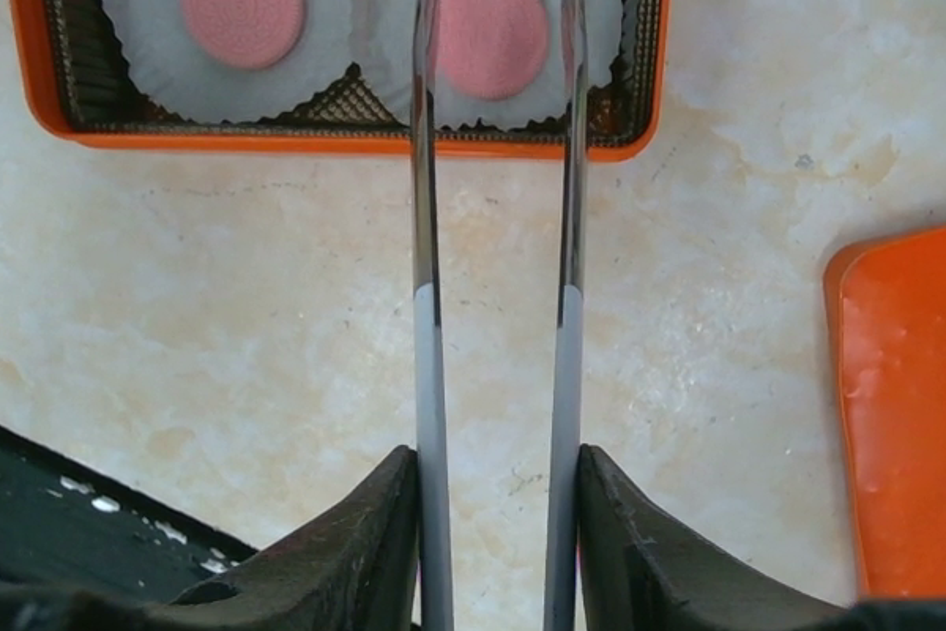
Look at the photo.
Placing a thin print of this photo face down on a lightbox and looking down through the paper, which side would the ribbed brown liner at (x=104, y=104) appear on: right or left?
right
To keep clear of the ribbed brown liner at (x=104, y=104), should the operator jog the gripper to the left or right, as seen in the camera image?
right
